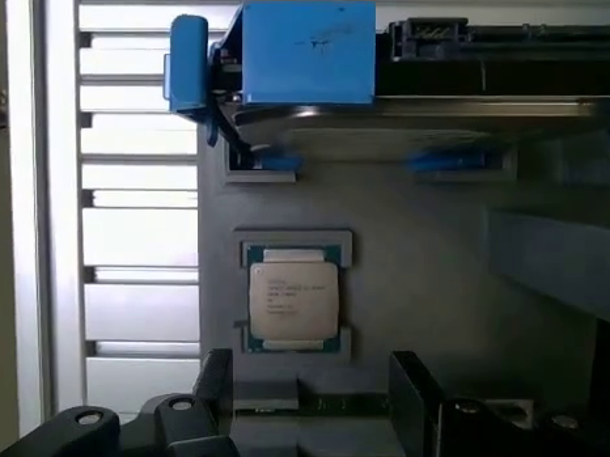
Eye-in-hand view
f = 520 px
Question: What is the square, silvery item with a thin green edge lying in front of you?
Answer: A computer processor (CPU)

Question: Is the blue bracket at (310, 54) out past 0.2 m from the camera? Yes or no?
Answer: no

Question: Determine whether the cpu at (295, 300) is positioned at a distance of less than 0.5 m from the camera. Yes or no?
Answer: yes

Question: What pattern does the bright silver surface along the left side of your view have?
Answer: It has repeated horizontal bars separated by narrow grooves.

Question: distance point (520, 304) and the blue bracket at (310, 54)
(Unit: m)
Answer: 0.207 m

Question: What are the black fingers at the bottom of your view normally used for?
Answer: Gripping and picking up objects

